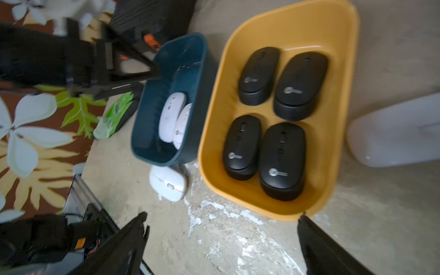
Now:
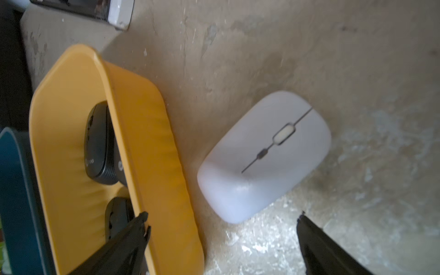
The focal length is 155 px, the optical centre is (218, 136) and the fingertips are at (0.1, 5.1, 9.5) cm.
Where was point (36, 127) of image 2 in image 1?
[232, 40]
